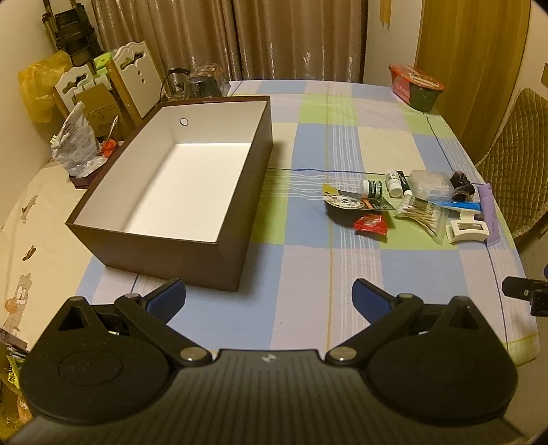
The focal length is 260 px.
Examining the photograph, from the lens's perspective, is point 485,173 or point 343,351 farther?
point 485,173

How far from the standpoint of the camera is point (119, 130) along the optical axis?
3.577ft

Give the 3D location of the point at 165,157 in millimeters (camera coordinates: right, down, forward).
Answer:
(-230, -136, 528)

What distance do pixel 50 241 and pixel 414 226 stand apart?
1213 millimetres

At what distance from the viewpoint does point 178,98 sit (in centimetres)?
108.5

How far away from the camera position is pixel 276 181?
1.504 feet

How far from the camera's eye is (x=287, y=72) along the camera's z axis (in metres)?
1.523

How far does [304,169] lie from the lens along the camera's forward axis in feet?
1.553

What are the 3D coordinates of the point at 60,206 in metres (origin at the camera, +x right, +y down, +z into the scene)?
(-0.969, -0.057, 0.891)

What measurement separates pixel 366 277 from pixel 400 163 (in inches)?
11.01

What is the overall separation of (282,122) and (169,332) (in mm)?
584

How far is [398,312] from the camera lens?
76mm

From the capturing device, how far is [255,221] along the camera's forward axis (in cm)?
40.2

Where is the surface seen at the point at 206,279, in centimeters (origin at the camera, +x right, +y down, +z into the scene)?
(-7.8, 7.7, 30.7)

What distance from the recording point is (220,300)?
1.051 ft

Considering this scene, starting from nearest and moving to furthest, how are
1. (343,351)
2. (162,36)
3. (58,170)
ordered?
(343,351)
(58,170)
(162,36)

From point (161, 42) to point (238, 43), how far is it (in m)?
0.541

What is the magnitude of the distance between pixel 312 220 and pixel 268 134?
188 millimetres

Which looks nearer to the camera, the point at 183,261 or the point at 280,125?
the point at 183,261

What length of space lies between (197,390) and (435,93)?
31.19 inches

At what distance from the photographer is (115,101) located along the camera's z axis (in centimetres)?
96.7

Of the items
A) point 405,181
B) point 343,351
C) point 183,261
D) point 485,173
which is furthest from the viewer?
point 485,173

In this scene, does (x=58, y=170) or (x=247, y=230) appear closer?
(x=247, y=230)
